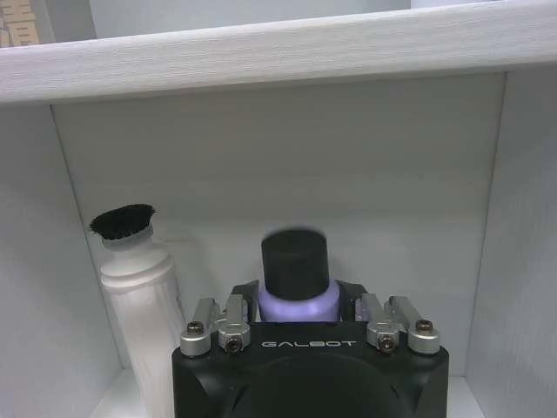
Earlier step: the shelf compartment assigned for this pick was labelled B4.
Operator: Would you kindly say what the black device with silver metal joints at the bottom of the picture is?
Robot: It is a robot gripper.
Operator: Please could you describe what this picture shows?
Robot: A black robot gripper reaches into a pale shelf compartment, with a purple container with a black cap between its jaws and a white container topped with black bristles to the left.
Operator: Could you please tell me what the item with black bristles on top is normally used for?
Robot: Brushing or scrubbing
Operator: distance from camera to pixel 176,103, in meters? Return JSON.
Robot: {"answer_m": 0.200}
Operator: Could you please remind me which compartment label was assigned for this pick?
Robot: B4
